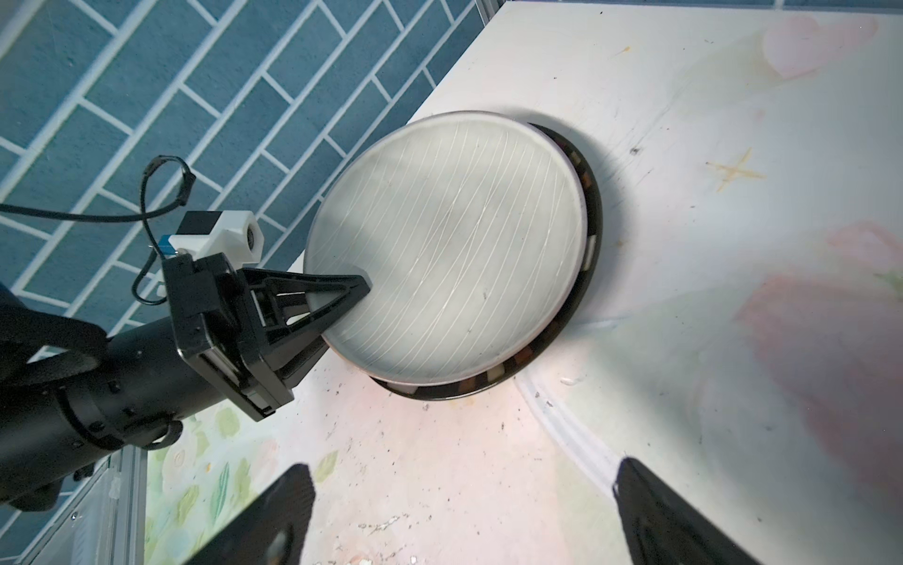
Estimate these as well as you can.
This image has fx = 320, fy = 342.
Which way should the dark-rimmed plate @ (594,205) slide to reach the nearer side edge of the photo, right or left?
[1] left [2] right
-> [2]
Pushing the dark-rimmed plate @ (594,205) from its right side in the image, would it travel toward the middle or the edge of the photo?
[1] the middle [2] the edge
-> [1]
